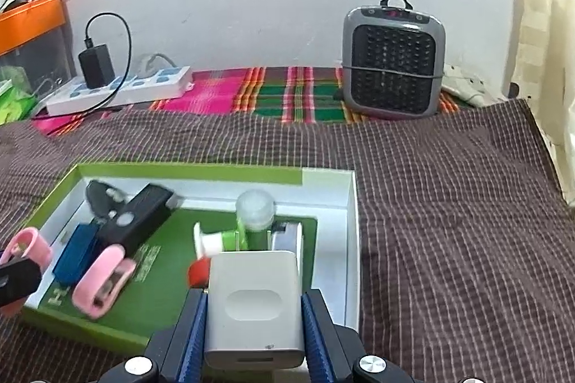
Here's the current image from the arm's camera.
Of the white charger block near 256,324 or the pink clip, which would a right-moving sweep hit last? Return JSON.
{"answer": "the white charger block"}
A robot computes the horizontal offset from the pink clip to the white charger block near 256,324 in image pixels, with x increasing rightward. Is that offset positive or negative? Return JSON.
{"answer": "positive"}
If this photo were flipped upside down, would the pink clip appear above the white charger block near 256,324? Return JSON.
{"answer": "no"}
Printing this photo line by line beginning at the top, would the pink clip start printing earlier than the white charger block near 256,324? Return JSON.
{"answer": "yes"}
